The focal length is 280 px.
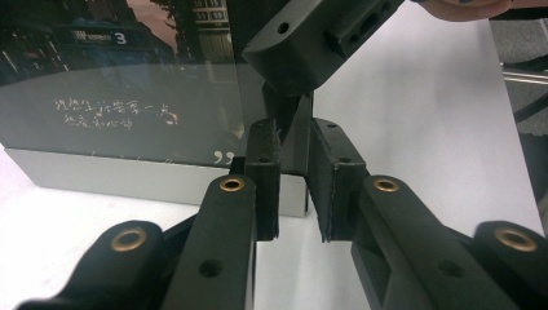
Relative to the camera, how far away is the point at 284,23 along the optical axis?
6.8cm

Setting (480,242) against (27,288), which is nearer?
(480,242)

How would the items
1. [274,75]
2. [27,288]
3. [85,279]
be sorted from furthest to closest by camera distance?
[27,288] → [274,75] → [85,279]

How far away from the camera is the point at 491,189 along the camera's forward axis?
0.455 feet

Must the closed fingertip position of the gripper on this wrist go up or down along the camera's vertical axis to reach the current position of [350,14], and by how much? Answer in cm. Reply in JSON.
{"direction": "up", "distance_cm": 3.2}

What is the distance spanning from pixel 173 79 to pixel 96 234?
0.328 ft

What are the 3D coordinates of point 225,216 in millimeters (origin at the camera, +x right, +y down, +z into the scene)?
(-11, 14, 64)

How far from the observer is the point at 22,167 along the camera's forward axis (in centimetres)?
15.4

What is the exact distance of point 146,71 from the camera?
0.096 meters

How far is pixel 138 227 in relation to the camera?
0.064 m

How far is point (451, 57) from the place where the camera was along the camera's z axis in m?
0.196

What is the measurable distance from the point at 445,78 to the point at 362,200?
0.157m

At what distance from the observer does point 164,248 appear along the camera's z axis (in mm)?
63

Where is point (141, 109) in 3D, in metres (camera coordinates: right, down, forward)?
(-0.054, -0.019, 0.114)

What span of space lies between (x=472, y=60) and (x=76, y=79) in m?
0.234

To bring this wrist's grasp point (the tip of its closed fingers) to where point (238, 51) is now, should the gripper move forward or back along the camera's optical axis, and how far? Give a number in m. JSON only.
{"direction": "back", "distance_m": 0.022}

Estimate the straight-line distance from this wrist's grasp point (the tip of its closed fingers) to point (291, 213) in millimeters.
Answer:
44

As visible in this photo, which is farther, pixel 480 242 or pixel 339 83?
pixel 339 83

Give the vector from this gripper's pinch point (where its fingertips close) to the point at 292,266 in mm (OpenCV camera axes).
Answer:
(4, 55, 19)

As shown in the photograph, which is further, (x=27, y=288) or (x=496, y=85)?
(x=496, y=85)

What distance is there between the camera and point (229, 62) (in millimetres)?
89

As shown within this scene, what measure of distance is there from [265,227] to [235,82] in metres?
0.048

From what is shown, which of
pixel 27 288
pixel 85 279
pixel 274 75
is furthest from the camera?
pixel 27 288

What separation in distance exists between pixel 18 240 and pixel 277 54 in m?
0.170

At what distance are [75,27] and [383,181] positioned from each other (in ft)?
0.381

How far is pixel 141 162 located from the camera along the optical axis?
5.04 inches

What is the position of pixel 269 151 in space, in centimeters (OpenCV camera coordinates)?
(-0.1, -0.1, 8.4)
